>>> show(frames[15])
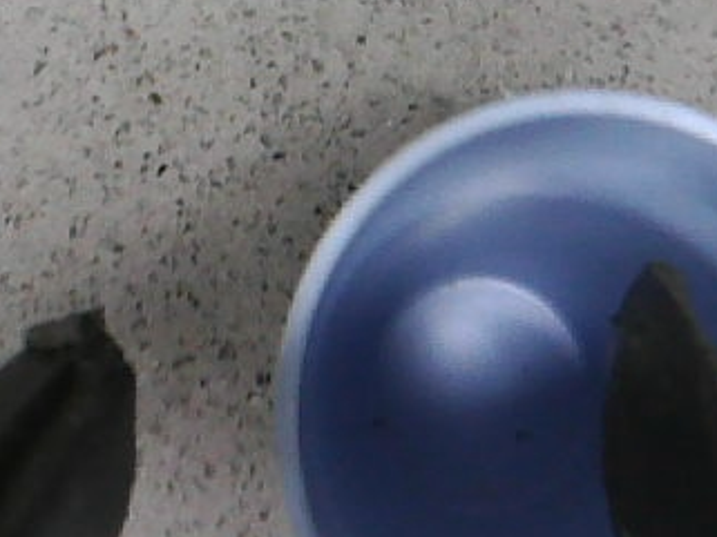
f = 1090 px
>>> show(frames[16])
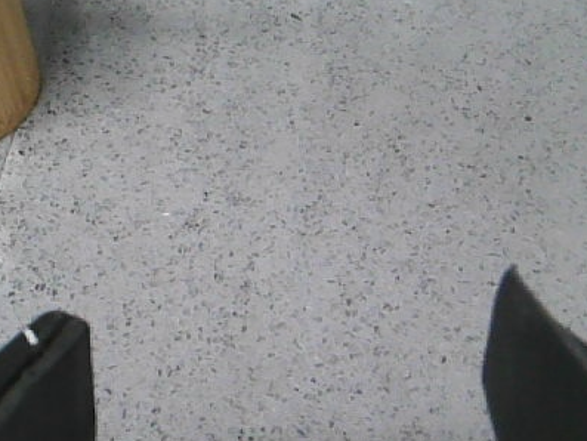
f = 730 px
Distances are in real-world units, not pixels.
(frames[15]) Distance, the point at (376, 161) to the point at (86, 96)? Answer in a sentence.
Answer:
The Euclidean distance from the point at (376, 161) to the point at (86, 96) measures 6.6 cm.
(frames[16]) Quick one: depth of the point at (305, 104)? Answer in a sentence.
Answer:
The point at (305, 104) lies at roughly 34.5 cm from the camera.
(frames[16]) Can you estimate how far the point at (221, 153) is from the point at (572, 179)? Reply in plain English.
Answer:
Straight-line distance, the point at (572, 179) to the point at (221, 153): 16.0 cm.
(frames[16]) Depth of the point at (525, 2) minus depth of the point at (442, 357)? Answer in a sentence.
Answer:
Depth-wise, the point at (525, 2) exceeds the point at (442, 357) by 10.7 cm.
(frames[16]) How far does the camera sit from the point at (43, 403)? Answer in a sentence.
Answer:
The picture puts the point at (43, 403) at a depth of 9.7 cm.
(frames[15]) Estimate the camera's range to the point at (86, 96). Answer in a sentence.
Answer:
The distance from the camera to the point at (86, 96) is 24.2 cm.
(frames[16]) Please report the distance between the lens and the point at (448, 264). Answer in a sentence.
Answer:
The point at (448, 264) sits 30.7 cm from the camera.
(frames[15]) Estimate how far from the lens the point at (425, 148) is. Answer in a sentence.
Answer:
Seen from the camera, the point at (425, 148) lies at a depth of 13.5 cm.
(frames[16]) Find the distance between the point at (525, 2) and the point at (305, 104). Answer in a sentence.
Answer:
Between the point at (525, 2) and the point at (305, 104), the distance is 14.5 cm.
